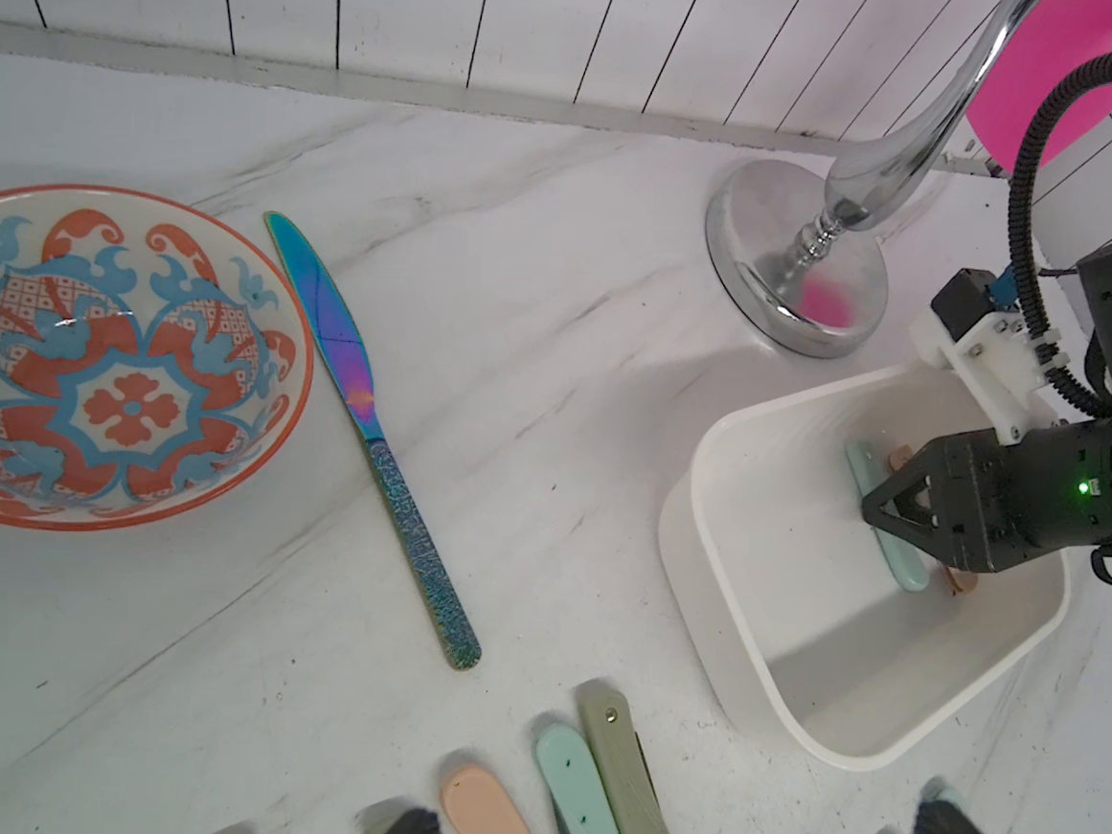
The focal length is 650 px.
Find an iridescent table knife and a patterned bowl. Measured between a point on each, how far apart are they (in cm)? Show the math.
Iridescent table knife: pixel (369, 427), depth ≈ 29.5 cm
Patterned bowl: pixel (67, 355), depth ≈ 24.6 cm
Difference across the image ≈ 9.7 cm
Depth difference = 29.5 - 24.6 = 4.9 cm
Straight-line distance = √(difference across the image² + depth difference²) = √(9.7² + 4.9²) = 10.9 cm
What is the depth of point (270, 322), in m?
0.254
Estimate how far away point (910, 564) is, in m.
0.412
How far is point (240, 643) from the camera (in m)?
0.247
